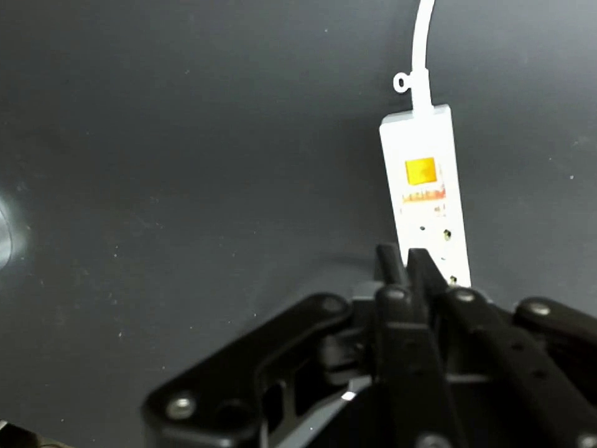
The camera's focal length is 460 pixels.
**Question:** How far into the scene is the spot at (160, 71), counting from the camera?
**Answer:** 40.5 cm

**Question:** I'd like the distance from the camera to the spot at (596, 290).
**Answer:** 36.6 cm

**Question:** how far away is the spot at (577, 222) from the spot at (16, 29)
**Answer:** 51.3 cm

